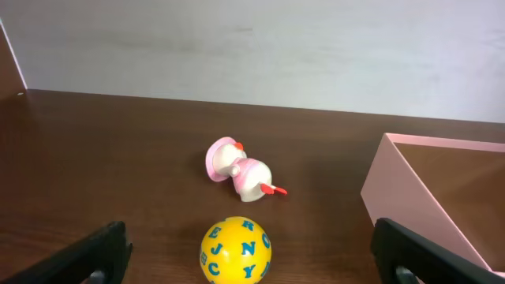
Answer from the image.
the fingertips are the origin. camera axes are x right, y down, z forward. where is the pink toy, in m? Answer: -0.032, -0.006, 0.254
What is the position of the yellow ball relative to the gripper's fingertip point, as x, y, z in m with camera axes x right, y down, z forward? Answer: -0.015, 0.059, 0.127
